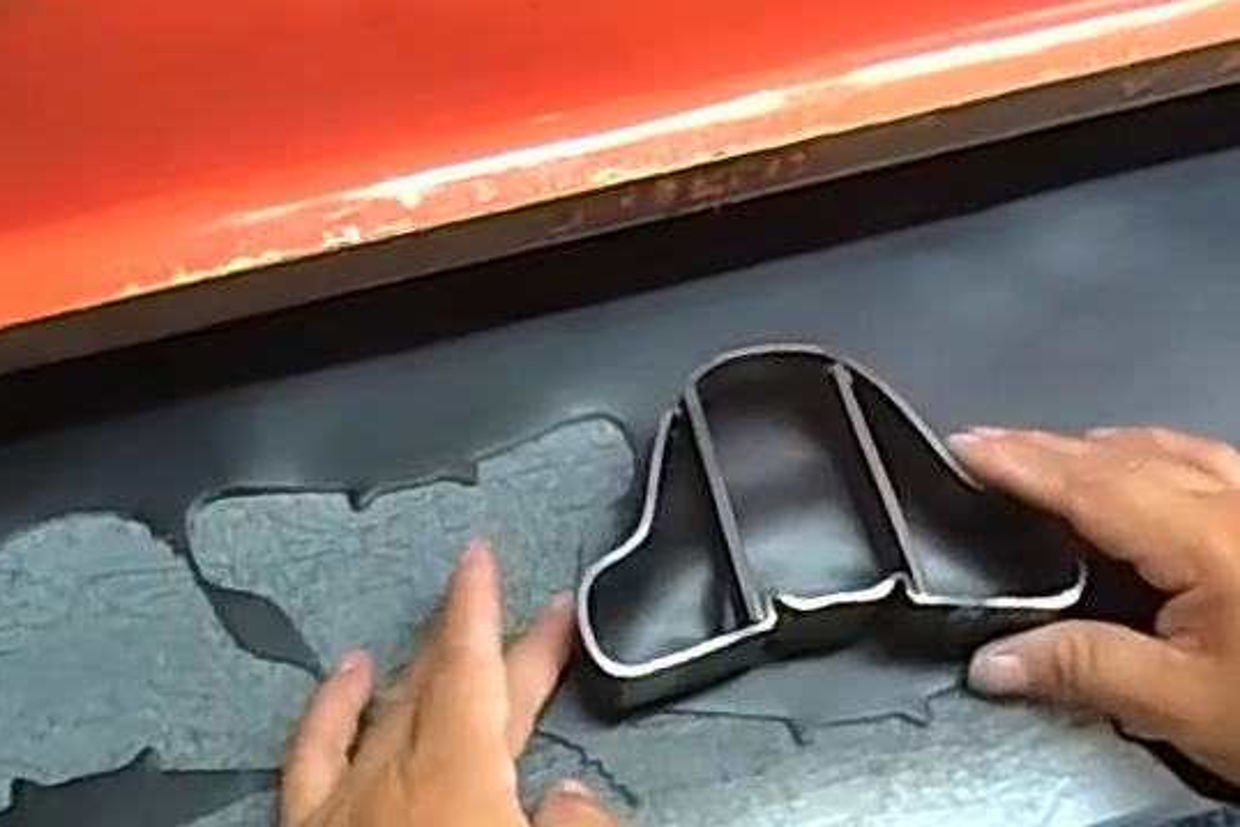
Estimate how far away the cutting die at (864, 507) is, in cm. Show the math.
Edges: (584, 660), (1083, 548)
Real size ~ 15.1 cm
Apparent size = sqrt((1083 - 584)**2 + (660 - 548)**2) = 511 px
Focal length ~ 1430 px
Distance = focal length * real size / apparent size = 1430 * 15.1 / 511 = 42.3 cm
